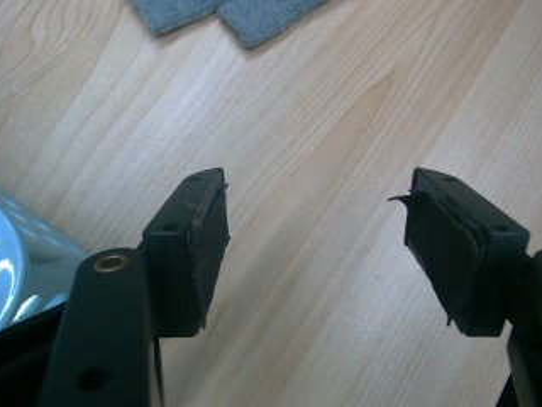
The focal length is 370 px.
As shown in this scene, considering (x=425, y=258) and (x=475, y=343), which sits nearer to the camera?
(x=425, y=258)

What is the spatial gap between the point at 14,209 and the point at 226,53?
0.119 m

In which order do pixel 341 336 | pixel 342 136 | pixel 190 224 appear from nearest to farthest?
pixel 190 224, pixel 341 336, pixel 342 136

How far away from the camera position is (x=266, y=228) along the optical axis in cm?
16.9

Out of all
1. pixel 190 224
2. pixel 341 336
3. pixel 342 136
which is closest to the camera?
pixel 190 224

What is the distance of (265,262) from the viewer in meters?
0.165

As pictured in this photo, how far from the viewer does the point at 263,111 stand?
0.602 feet

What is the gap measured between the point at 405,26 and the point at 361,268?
0.457 feet

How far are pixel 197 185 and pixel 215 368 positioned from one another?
89mm

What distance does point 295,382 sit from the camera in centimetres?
15.2

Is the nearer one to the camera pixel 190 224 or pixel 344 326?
pixel 190 224

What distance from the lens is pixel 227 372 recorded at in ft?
0.499

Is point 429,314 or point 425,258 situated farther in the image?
point 429,314

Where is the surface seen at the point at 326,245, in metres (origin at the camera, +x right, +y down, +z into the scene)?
(0.026, 0.019, 0.168)

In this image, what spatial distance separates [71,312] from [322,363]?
0.118 m

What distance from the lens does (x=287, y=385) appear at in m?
0.152

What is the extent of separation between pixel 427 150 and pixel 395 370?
4.20 inches

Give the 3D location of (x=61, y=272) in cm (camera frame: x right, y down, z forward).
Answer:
(-6.4, 2.1, 11.6)

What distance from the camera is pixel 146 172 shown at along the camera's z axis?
6.79 inches

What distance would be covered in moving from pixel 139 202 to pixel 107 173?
0.021m

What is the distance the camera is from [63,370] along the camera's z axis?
5.3 cm

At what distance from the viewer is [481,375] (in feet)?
0.513

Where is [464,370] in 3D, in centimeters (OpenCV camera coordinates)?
(8.6, 7.4, 15.7)
